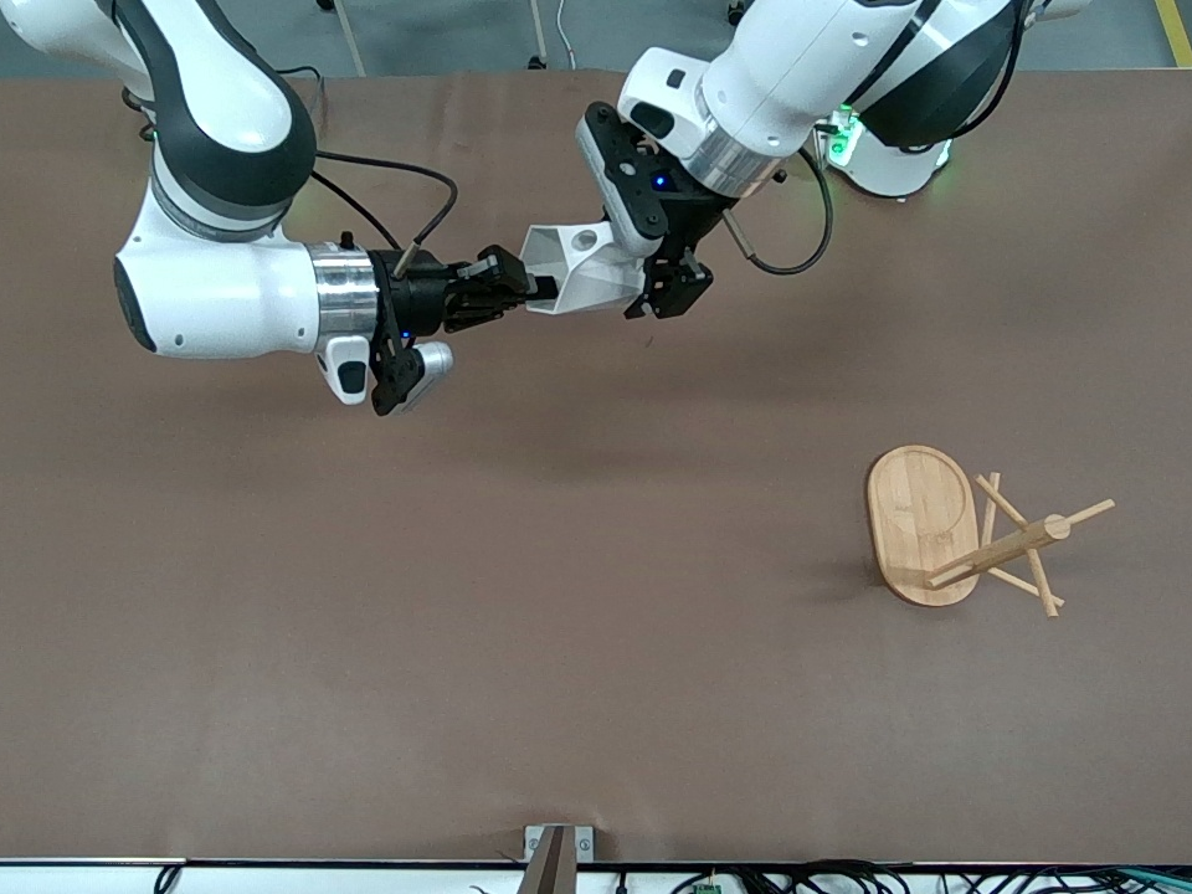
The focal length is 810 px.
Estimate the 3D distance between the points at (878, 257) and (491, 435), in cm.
65.9
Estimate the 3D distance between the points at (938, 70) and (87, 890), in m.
1.207
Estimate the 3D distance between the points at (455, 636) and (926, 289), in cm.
86.4
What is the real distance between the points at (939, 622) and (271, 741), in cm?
86.5
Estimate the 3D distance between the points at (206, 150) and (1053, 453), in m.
1.126
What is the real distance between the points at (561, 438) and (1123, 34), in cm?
251.4
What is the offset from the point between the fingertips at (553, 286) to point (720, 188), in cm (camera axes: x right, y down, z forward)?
12.4, -3.9, -17.0
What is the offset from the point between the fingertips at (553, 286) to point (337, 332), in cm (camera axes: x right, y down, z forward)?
-17.0, 6.3, -13.6
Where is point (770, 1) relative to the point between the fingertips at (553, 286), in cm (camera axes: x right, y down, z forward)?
13.4, -12.2, -27.0
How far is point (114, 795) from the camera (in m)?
0.997
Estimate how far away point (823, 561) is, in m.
1.081
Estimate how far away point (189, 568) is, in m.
1.102
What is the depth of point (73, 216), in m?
1.304
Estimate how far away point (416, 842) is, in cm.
97.2
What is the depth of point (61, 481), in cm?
114.5
